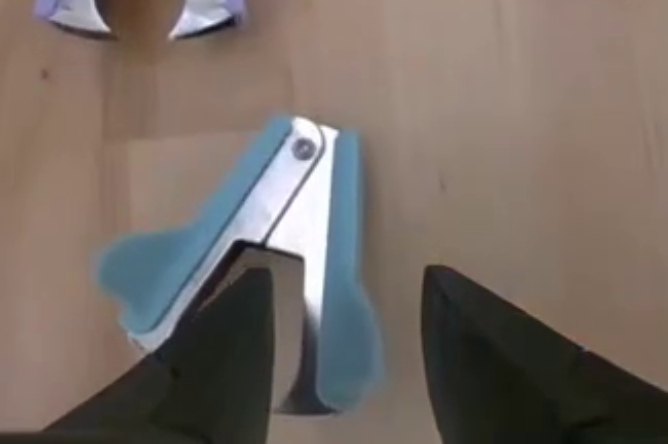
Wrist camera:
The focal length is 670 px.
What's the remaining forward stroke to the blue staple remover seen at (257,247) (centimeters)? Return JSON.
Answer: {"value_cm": 2.0}
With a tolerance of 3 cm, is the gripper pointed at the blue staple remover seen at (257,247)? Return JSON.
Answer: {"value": true}
